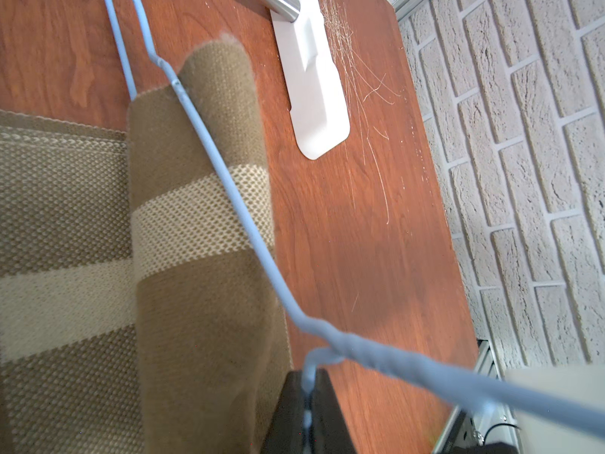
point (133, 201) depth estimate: 5.1 inches
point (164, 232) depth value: 4.6 inches
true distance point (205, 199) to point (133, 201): 1.7 inches
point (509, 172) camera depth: 18.8 inches
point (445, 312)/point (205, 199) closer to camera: Point (205, 199)
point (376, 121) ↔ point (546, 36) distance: 13.6 inches
